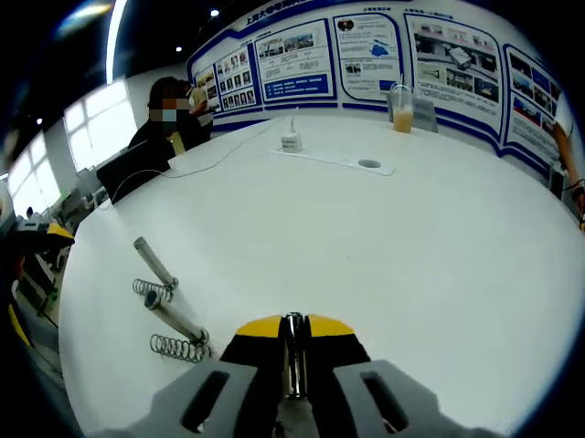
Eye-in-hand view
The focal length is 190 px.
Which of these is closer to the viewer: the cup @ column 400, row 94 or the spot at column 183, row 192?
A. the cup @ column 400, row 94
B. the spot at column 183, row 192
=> B.
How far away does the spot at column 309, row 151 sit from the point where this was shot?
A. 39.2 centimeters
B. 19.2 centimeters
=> A.
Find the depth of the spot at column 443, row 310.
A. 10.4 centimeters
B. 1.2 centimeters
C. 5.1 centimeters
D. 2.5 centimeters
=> A.
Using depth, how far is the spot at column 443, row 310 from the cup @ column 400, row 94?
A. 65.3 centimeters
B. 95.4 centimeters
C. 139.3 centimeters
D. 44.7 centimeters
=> A.
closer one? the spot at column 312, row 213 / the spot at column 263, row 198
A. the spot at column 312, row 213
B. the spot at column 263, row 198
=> A.
